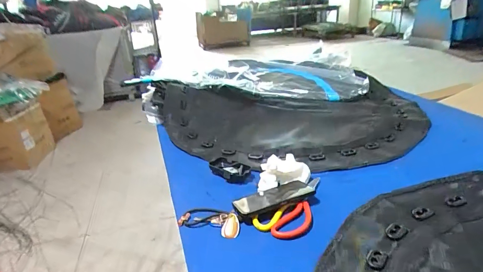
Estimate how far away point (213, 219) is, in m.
0.607
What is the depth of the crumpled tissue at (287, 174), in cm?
71.7
